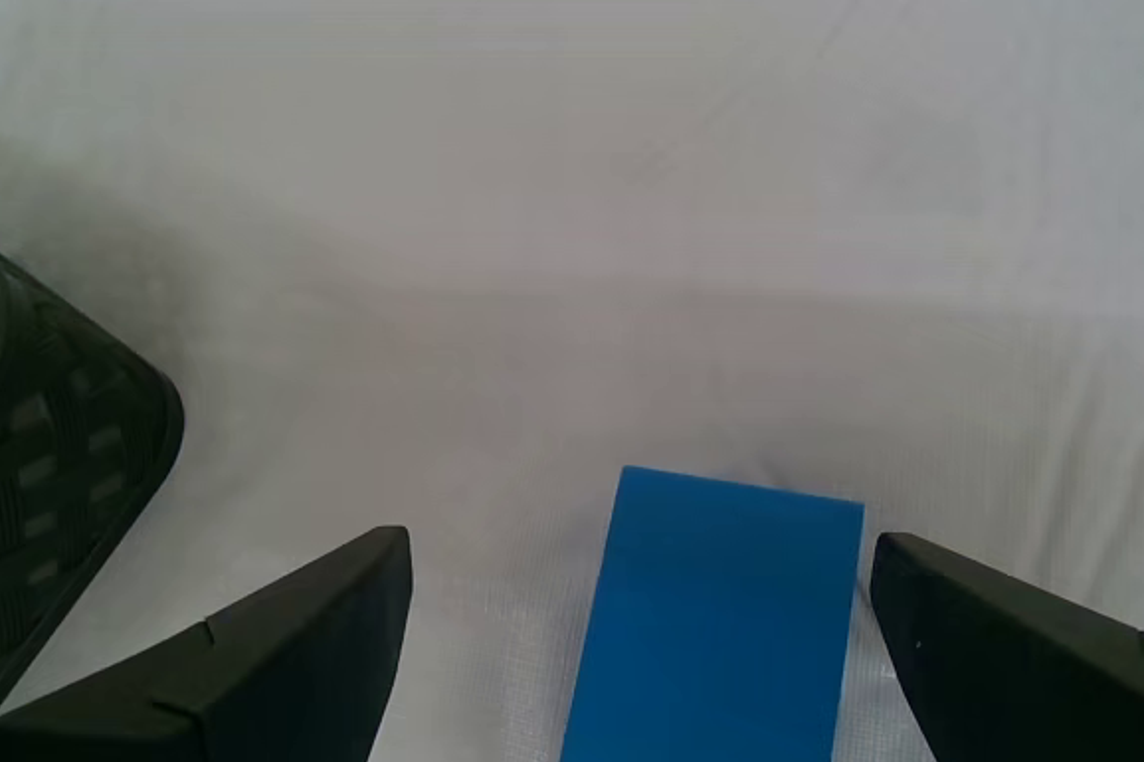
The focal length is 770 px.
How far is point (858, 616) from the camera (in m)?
0.145
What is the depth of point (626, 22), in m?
0.200
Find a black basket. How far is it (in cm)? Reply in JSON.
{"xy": [56, 428], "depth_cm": 16.4}
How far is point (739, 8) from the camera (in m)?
0.194
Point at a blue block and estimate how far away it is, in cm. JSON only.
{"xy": [703, 723], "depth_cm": 11.2}
